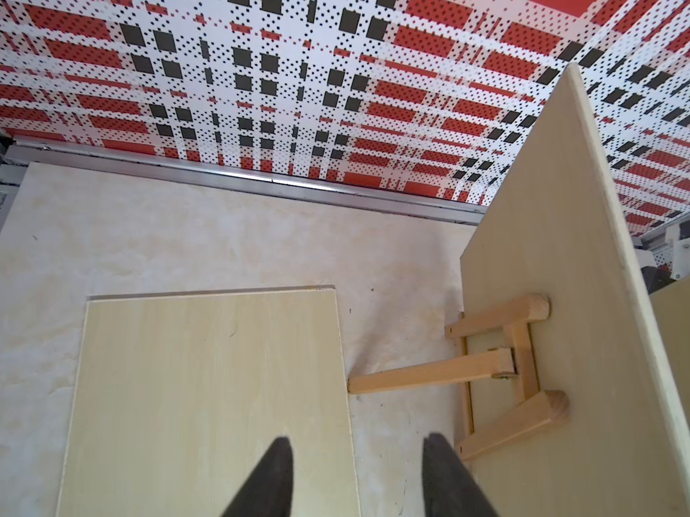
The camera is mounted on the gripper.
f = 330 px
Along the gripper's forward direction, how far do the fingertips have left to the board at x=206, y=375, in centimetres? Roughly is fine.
around 23 cm
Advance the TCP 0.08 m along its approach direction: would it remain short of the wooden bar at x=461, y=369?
yep
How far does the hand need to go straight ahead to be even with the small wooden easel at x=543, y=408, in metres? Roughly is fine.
around 0.10 m
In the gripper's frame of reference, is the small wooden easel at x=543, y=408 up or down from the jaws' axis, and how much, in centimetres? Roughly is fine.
9 cm down
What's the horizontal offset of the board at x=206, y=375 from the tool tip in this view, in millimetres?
179 mm left
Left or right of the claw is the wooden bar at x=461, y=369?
right
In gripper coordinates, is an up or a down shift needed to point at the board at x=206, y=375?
down
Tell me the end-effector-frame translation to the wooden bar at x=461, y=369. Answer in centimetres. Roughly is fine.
9 cm right, 12 cm down, 16 cm forward
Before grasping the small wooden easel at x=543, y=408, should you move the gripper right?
yep
